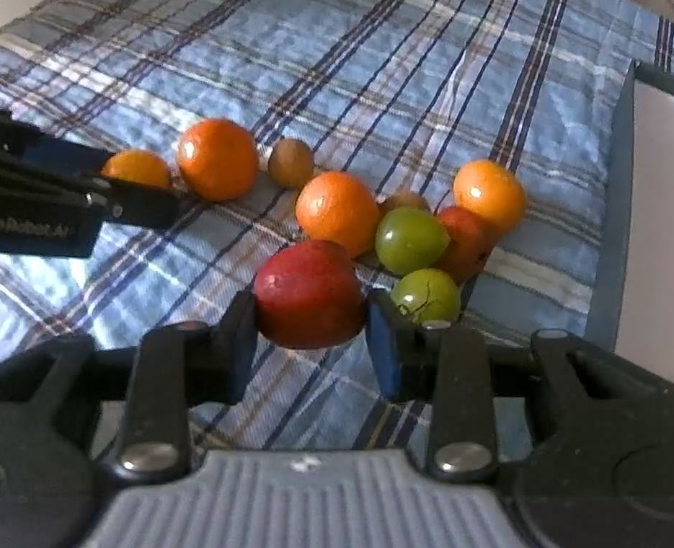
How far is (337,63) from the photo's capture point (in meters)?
0.335

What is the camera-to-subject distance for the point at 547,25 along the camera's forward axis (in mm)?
391

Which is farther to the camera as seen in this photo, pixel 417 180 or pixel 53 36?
pixel 53 36

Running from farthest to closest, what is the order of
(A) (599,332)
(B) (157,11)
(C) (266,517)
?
(B) (157,11), (A) (599,332), (C) (266,517)

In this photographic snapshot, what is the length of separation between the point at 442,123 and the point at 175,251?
0.561ft

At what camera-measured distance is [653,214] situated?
0.267m

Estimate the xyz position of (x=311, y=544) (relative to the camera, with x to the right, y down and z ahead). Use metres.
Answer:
(-0.002, 0.028, 0.049)

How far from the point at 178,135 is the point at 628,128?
0.253 metres

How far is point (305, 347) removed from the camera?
0.145 m

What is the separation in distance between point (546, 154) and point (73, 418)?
0.953 ft

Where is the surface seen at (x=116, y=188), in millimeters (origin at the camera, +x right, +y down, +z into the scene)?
(-84, -31, 191)

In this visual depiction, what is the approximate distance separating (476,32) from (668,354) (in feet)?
0.921

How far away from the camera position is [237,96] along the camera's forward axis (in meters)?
0.308

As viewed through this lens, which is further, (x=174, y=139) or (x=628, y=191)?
(x=174, y=139)

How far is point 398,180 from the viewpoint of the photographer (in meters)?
0.275

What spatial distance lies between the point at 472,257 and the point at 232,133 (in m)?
0.125

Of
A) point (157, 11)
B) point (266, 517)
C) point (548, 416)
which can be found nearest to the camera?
point (266, 517)

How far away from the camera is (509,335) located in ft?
0.728

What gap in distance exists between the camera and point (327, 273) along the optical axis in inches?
5.56

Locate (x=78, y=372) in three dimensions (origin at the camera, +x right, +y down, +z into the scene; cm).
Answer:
(-3.9, 1.7, 7.5)

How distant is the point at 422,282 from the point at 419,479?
0.152 m

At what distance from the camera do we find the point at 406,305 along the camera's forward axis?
0.675 ft

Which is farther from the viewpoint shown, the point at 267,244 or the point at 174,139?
the point at 174,139
